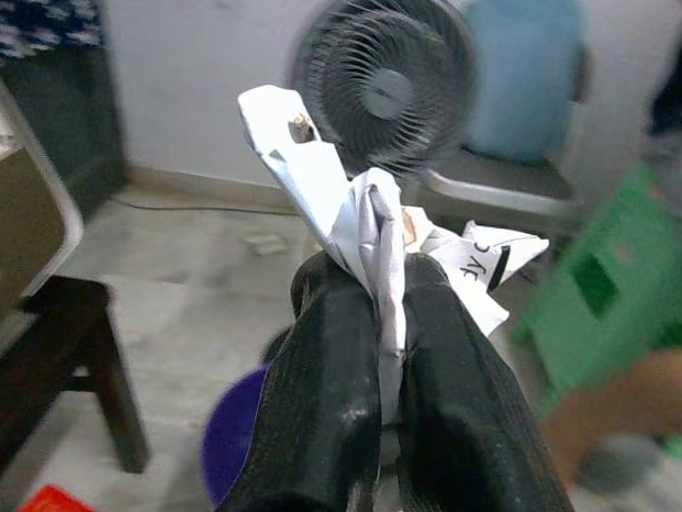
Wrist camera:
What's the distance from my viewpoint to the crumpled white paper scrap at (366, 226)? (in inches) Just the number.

3

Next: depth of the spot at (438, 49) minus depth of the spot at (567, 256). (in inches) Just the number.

-17

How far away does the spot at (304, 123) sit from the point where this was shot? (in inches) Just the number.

4

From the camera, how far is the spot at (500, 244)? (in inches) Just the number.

4

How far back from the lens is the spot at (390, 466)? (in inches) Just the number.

3

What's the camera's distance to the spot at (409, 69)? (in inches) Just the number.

23

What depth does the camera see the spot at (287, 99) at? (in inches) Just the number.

4

